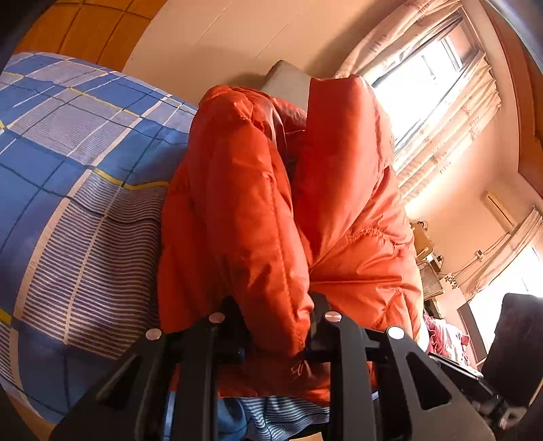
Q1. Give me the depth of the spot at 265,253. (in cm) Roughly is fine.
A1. The camera sees the spot at 265,253 at a depth of 7 cm.

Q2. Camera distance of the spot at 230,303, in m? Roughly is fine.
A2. From the viewpoint of this photo, the spot at 230,303 is 0.09 m away.

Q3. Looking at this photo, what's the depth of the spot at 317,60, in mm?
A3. The range from the camera to the spot at 317,60 is 1032 mm.

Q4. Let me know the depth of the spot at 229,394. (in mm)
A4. The spot at 229,394 is at a depth of 85 mm.

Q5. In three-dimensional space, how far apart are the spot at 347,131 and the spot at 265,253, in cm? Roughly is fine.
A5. Taking depth into account, the spot at 347,131 and the spot at 265,253 are 9 cm apart.

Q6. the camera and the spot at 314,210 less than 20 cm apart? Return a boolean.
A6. true

